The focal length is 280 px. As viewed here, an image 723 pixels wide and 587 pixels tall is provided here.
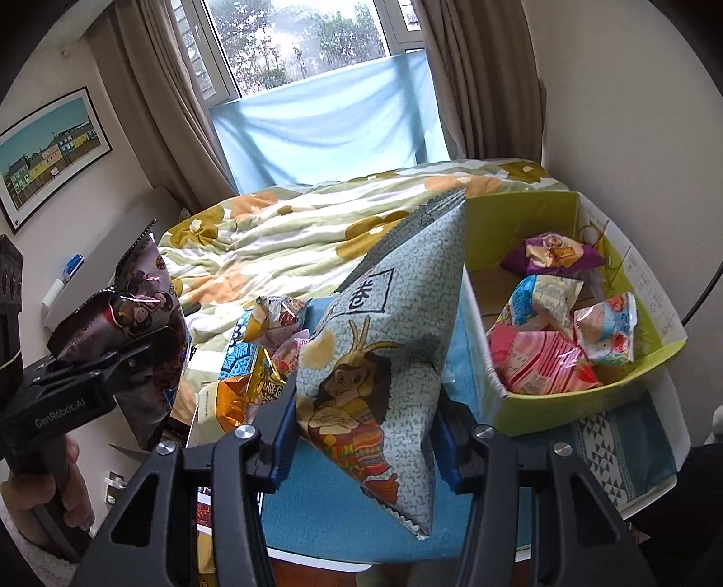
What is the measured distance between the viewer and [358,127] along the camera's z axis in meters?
1.25

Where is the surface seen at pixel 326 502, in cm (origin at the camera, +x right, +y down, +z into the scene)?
(-4.2, 23.4, 27.1)

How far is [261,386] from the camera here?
356 millimetres

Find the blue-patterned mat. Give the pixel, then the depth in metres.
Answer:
(335, 519), 0.254 metres

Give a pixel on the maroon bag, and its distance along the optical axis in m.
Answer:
[149,312], 0.124 m

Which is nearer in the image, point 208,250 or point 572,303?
point 572,303

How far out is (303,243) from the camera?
0.95 m

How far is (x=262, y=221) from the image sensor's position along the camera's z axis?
3.562 ft

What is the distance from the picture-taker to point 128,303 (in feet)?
0.37

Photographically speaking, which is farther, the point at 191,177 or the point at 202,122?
the point at 191,177

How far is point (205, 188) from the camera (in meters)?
1.28

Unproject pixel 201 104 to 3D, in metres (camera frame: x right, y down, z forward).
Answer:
(-0.869, -1.113, 1.009)

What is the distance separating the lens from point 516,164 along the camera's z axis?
3.283 ft

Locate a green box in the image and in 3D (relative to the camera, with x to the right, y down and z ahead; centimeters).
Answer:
(583, 398), at (18.6, 7.5, 16.6)

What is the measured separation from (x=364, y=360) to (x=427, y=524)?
0.06 m

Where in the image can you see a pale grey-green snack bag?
(389, 361)

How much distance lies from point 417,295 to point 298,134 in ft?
5.07

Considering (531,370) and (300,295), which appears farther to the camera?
(300,295)

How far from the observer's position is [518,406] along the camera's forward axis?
181 millimetres

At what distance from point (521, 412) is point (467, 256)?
0.924 feet

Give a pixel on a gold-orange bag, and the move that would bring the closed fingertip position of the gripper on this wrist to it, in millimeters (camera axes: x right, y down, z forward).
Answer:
[253, 389], offset (-155, 79, 234)
